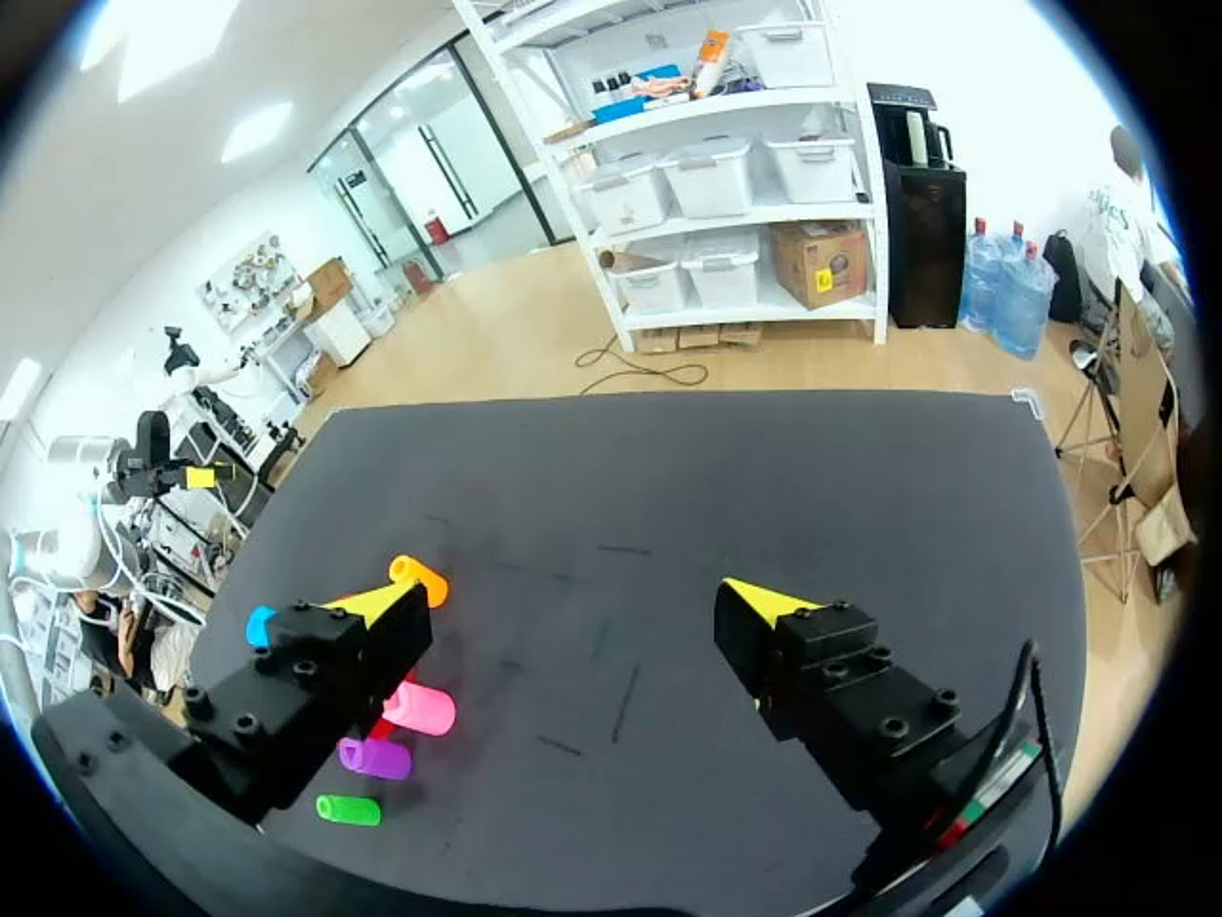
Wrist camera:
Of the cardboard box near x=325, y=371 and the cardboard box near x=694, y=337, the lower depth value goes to the cardboard box near x=694, y=337.
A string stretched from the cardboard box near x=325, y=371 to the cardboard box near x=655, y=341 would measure 338.5 centimeters.
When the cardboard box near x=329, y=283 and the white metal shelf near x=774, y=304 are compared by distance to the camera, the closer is the white metal shelf.
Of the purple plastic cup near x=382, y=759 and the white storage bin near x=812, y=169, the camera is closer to the purple plastic cup.
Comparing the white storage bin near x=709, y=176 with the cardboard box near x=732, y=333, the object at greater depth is the cardboard box.
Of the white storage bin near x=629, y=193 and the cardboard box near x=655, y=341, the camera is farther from the cardboard box.
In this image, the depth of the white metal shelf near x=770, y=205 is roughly 104.1 centimeters.
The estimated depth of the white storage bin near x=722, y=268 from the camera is 127.6 centimeters.
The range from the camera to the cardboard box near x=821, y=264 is 110.7 centimeters.
